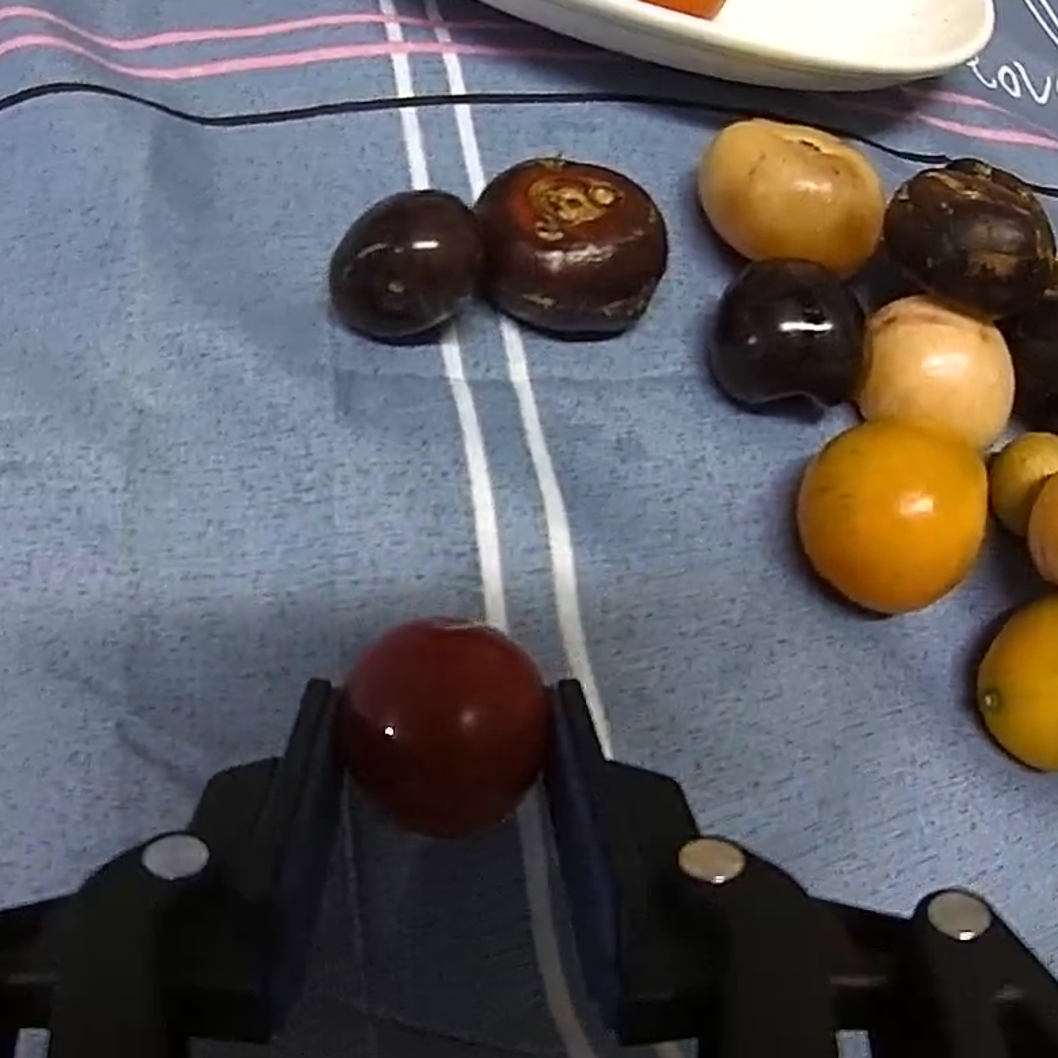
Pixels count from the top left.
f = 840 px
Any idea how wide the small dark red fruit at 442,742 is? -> Looks like 3.0cm.
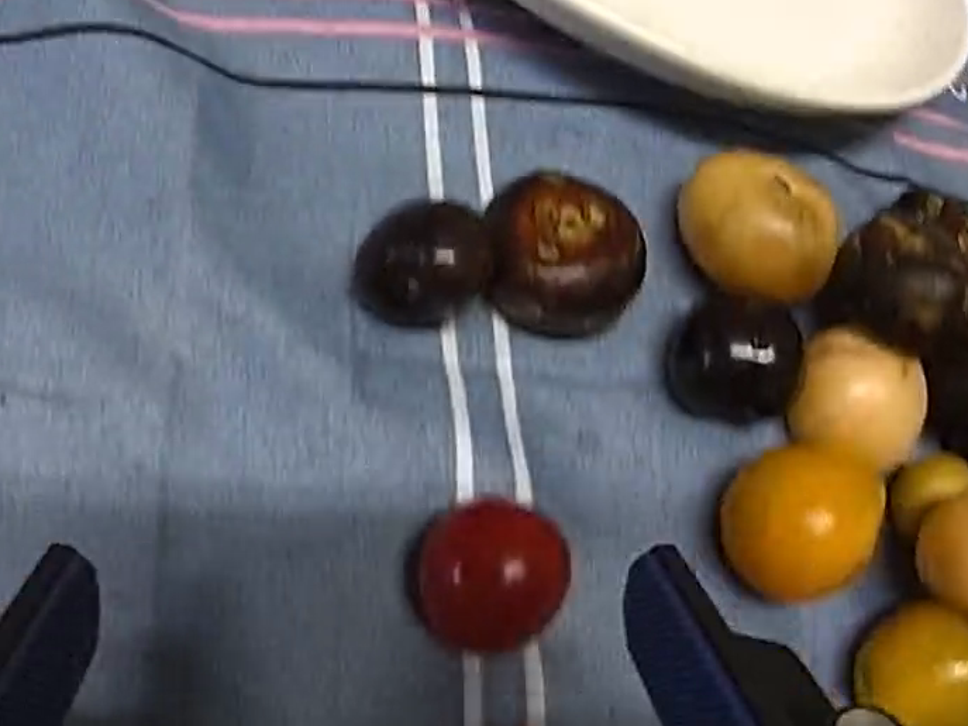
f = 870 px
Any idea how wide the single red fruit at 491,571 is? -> Looks like 3.2cm.
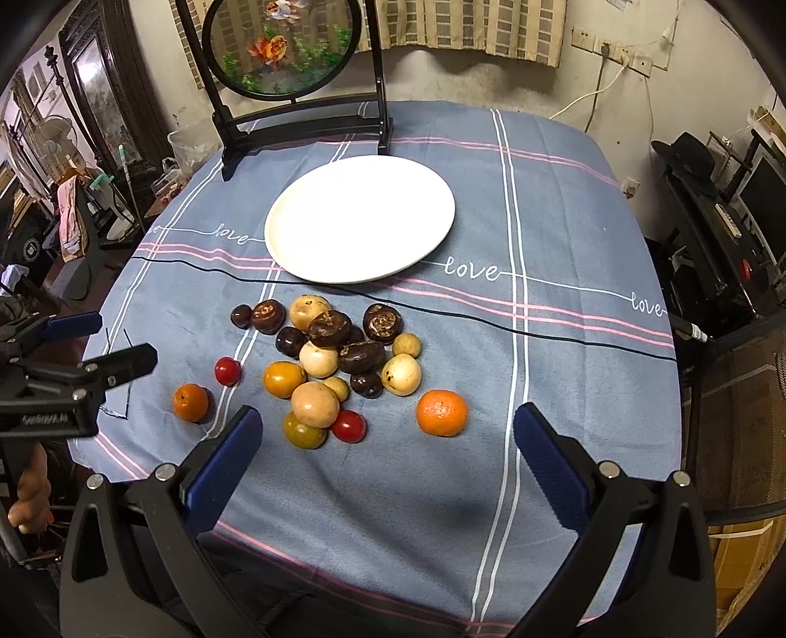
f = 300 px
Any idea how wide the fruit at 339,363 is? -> Looks like 2.9cm.
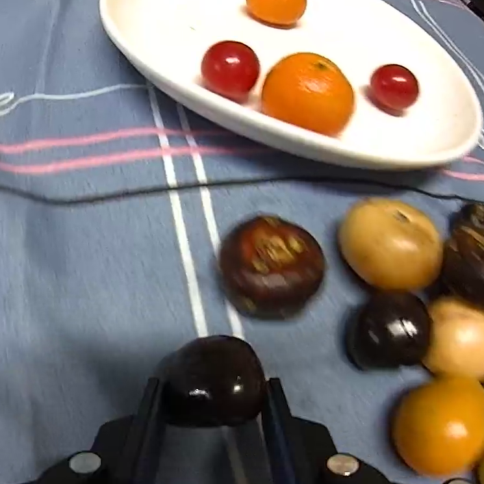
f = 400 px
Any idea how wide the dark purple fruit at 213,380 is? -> Looks like 3.0cm.
